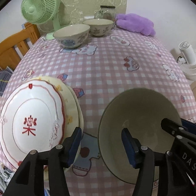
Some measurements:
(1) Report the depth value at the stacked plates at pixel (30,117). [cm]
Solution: Roughly 14.4 cm
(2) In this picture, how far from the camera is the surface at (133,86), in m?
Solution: Roughly 0.205 m
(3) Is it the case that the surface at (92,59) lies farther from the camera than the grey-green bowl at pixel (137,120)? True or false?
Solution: True
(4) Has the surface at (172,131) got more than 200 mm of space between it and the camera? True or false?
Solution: False
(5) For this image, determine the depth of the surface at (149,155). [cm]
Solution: Roughly 5.8 cm
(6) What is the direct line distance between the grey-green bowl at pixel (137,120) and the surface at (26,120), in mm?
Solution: Roughly 206 mm
